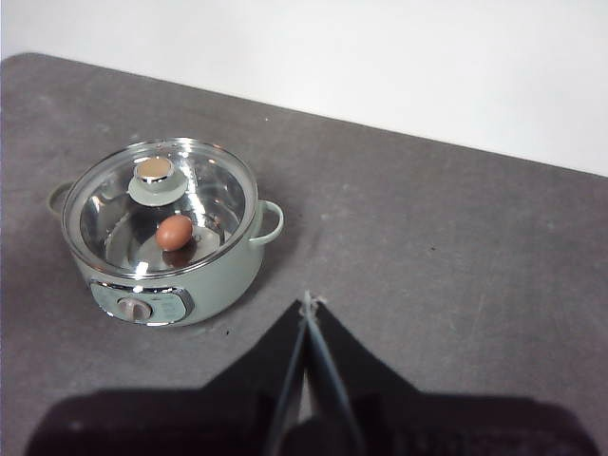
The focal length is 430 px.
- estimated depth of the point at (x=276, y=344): 9.7 cm.
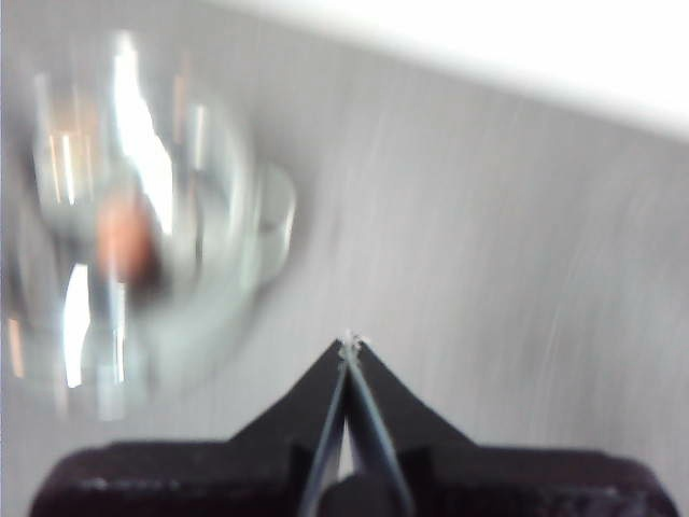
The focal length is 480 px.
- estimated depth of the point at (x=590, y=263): 57.8 cm.
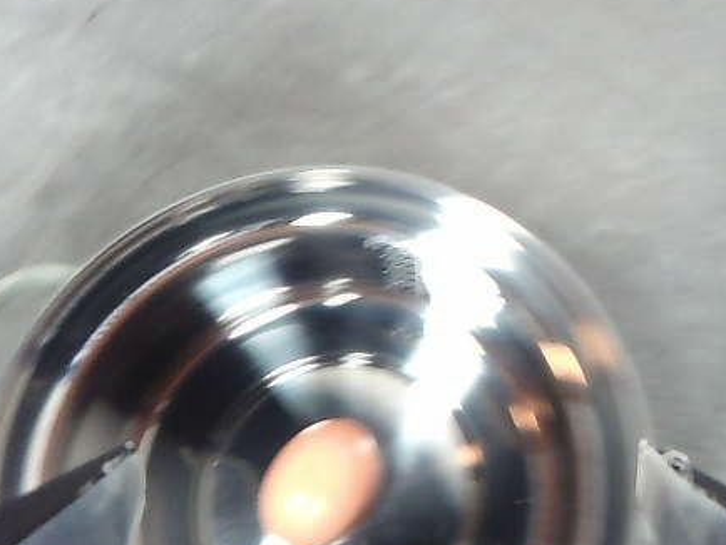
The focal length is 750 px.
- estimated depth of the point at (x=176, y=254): 29.1 cm.
